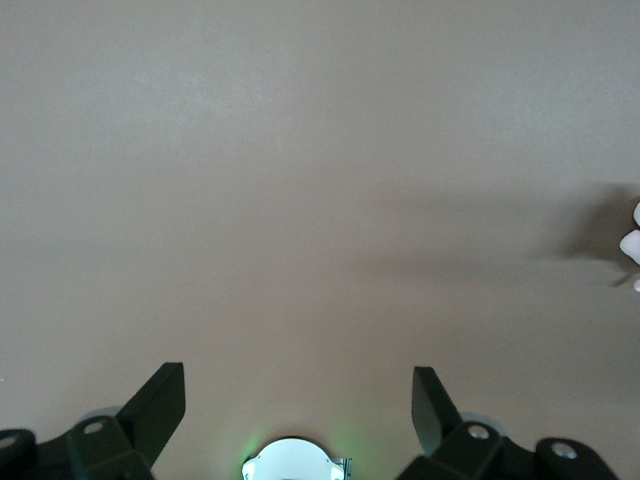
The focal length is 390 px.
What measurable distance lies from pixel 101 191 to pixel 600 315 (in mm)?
781

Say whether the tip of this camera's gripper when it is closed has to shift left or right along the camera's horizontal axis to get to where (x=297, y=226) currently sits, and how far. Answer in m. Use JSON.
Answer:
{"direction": "left", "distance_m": 0.027}

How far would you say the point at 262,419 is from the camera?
2.172 feet

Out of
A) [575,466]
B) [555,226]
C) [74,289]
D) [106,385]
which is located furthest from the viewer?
[106,385]

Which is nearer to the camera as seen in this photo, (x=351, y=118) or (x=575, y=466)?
(x=575, y=466)

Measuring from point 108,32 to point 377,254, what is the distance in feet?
1.573

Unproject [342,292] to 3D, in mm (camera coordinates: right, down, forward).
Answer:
(30, 74, 598)

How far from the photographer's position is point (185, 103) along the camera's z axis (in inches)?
21.03

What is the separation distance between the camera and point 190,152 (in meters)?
0.551

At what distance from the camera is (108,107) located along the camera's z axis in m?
0.539

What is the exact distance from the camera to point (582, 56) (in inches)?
19.83

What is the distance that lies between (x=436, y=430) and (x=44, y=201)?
65.6cm

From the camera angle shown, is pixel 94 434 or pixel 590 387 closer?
pixel 94 434

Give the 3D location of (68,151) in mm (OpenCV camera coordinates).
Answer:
(-368, -134, 556)

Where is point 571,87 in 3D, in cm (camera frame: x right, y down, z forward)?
(33.2, -21.0, 51.4)

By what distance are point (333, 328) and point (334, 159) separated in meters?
0.262

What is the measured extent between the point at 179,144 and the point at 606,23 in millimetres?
587

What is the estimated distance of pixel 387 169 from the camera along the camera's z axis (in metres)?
0.549

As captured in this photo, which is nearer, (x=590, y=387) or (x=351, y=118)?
(x=351, y=118)

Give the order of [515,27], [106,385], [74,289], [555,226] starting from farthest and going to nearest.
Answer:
[106,385], [74,289], [555,226], [515,27]

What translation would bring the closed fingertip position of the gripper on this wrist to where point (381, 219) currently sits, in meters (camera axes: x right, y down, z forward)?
(0.096, -0.098, 0.403)

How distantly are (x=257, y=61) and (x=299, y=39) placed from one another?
6.3 centimetres

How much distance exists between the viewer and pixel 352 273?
59.0 cm

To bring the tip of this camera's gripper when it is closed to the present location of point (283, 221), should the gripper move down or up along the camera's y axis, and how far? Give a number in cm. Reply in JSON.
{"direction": "up", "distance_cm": 9.6}

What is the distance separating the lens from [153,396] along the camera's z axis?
4.93 inches

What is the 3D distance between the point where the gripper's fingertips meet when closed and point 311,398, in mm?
523

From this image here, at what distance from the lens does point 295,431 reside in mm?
666
